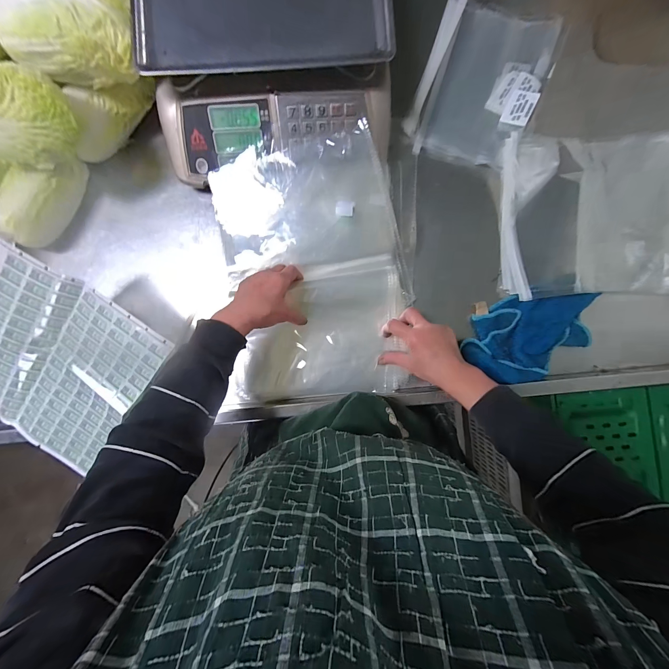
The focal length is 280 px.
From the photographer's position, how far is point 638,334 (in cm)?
47.5

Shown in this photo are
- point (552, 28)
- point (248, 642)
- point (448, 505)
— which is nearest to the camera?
point (248, 642)

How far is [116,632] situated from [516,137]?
694 millimetres

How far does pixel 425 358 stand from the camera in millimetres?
394

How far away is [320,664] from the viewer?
0.368ft

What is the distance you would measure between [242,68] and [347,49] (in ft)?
0.482

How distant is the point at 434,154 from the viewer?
482 millimetres

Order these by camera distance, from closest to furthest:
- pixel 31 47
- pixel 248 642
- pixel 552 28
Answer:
pixel 248 642 < pixel 31 47 < pixel 552 28

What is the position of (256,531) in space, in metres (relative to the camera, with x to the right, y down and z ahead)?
(-0.049, 0.124, 0.178)

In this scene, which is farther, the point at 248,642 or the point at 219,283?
the point at 219,283

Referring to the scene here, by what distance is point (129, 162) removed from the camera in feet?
1.609

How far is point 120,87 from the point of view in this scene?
426 millimetres

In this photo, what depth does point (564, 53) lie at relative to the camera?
1.678 feet

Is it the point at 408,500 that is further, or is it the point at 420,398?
the point at 420,398

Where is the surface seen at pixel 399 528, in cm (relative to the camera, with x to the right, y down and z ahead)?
(4.4, 13.0, 19.1)

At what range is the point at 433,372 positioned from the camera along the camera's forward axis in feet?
1.273

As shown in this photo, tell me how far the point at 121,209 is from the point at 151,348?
0.916ft

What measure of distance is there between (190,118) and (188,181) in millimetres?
84

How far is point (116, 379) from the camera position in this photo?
405mm

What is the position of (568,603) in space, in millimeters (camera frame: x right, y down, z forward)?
(119, 136, 144)

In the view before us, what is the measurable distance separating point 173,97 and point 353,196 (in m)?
0.291

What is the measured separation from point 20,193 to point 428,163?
0.630 meters

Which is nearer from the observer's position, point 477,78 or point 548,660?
point 548,660
